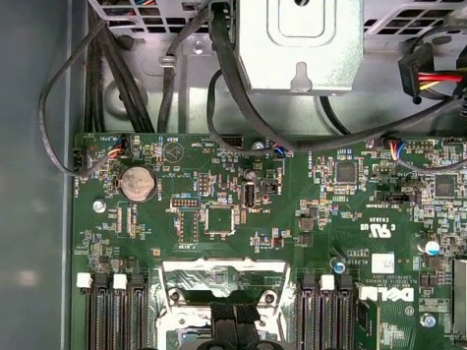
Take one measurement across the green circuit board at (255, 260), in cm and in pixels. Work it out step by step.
Real size ~ 22.5 cm
Opposite edges: (73, 252), (452, 269)
Size in pixels = sqrt((452 - 73)**2 + (269 - 252)**2) = 379 px
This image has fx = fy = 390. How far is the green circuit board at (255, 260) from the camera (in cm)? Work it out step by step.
Depth = focal length * real size / size in pixels = 390 * 22.5 / 379 = 23.2 cm
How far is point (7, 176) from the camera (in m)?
0.167
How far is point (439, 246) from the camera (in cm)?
22.6
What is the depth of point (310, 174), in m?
0.230
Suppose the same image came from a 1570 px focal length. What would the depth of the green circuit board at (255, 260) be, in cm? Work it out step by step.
Depth = focal length * real size / size in pixels = 1570 * 22.5 / 379 = 93.2 cm
